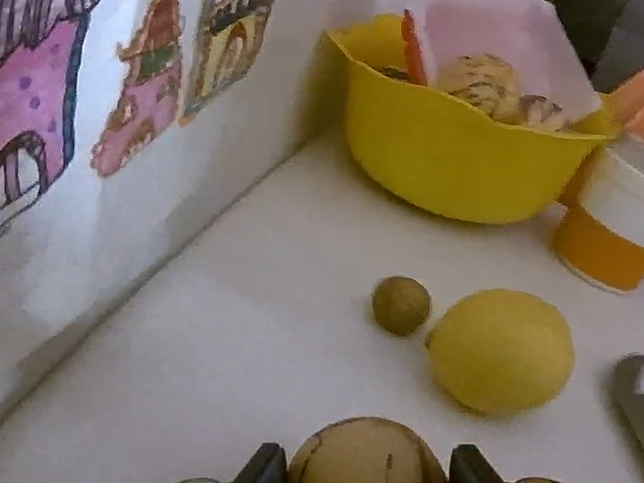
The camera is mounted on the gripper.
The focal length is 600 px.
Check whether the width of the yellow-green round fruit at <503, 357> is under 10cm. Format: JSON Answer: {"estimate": true}
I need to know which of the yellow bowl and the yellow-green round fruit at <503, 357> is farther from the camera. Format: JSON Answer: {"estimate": "yellow bowl"}
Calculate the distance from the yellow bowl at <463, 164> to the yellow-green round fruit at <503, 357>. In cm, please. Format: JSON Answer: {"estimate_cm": 16.0}
